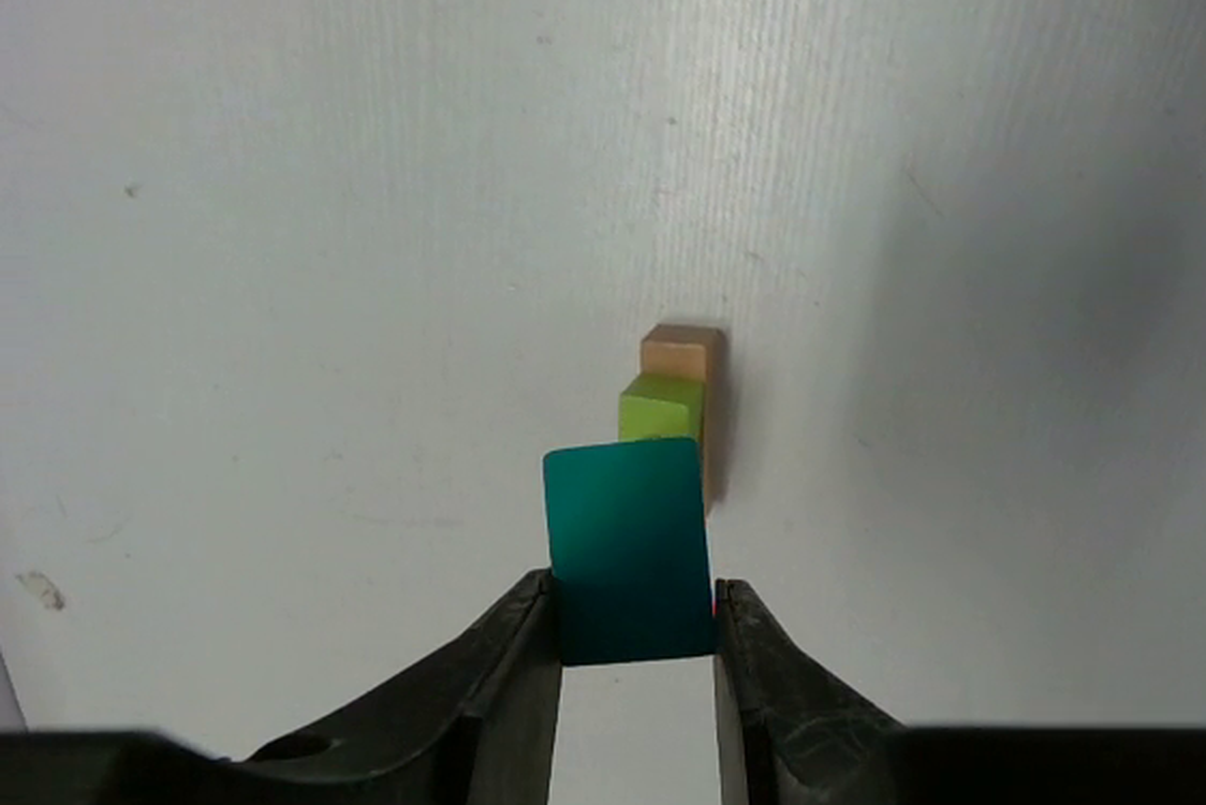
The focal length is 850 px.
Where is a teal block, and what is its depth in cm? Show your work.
Location: (623, 503)
Endpoints: (618, 442), (638, 660)
Span in pixels = √((638 - 618)² + (660 - 442)²) = 219 px
Actual span ≈ 3.7 cm
Depth = focal length × actual span / span in pixels = 850 × 3.7 / 219 = 14.4 cm
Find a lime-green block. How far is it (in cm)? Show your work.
Location: (659, 406)
Endpoints: (619, 408), (702, 410)
Span in pixels = √((702 - 619)² + (410 - 408)²) = 83 px
Actual span ≈ 2.9 cm
Depth = focal length × actual span / span in pixels = 850 × 2.9 / 83 = 29.7 cm
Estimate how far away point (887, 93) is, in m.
0.275
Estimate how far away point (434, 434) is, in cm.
37.7
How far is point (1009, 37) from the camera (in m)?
0.260
